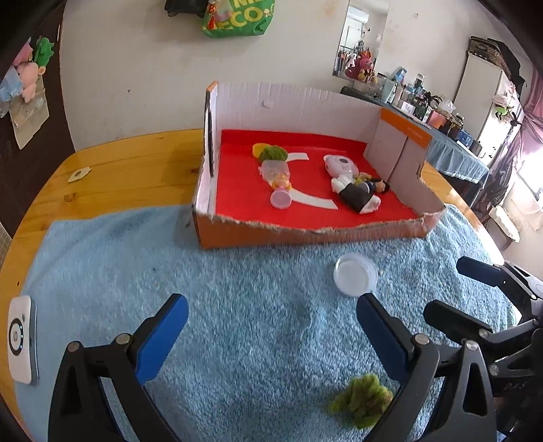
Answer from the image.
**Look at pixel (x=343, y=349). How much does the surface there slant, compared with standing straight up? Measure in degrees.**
86°

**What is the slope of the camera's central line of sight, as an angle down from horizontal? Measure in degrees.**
46°

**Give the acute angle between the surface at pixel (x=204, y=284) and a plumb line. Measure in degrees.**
90°

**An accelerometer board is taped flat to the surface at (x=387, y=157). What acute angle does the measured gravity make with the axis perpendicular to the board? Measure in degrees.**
85°

